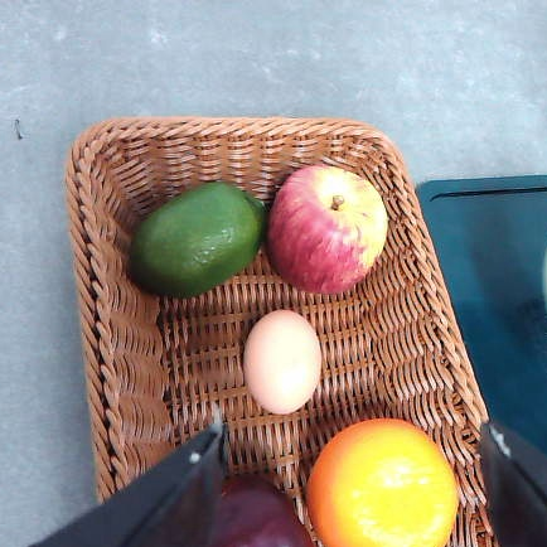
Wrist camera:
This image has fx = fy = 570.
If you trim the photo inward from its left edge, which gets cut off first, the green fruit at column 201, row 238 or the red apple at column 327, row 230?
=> the green fruit
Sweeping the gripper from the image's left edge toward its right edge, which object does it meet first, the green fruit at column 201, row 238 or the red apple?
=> the green fruit
